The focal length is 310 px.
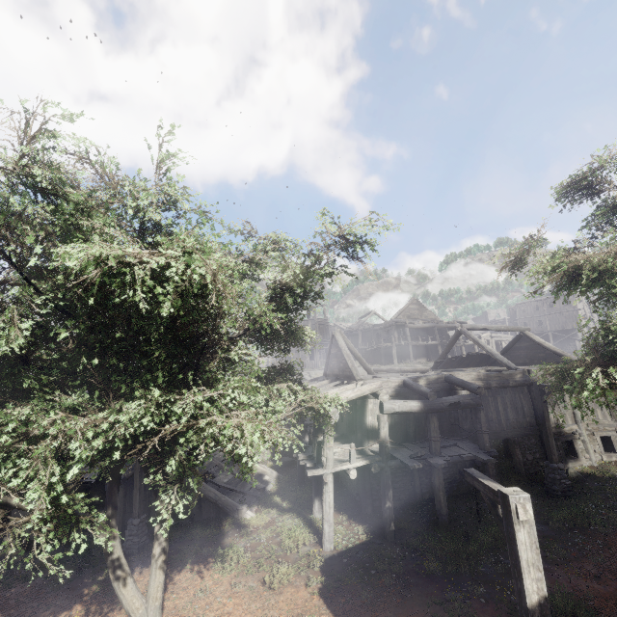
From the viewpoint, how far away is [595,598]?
8211 millimetres

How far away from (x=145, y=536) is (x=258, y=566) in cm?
583

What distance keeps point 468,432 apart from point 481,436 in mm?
2300

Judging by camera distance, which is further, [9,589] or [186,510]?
[186,510]

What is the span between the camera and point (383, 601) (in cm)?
894

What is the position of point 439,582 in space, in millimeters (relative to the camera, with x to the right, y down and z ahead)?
(3980, 8356, 9398)

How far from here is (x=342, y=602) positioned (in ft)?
29.8

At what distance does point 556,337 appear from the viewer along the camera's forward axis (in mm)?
53094

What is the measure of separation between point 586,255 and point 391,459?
34.7 ft

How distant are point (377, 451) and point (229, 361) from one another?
9.21 m

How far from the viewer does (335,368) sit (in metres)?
20.8

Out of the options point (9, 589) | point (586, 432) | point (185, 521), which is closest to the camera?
point (9, 589)

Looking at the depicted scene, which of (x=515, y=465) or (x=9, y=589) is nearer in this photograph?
(x=9, y=589)

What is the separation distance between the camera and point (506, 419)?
1603 cm

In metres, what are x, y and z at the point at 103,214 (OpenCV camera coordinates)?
(-3.42, -1.57, 5.14)

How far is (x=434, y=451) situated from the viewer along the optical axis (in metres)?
12.9

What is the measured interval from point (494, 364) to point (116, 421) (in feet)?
89.1

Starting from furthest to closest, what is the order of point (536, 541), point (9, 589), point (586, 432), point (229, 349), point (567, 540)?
point (586, 432), point (9, 589), point (567, 540), point (229, 349), point (536, 541)

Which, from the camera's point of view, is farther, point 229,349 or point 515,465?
point 515,465

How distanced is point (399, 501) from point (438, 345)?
2712cm

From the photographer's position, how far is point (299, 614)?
8797mm

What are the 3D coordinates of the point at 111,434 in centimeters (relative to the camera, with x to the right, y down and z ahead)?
(-360, 230, 563)

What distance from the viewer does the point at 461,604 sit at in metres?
8.36
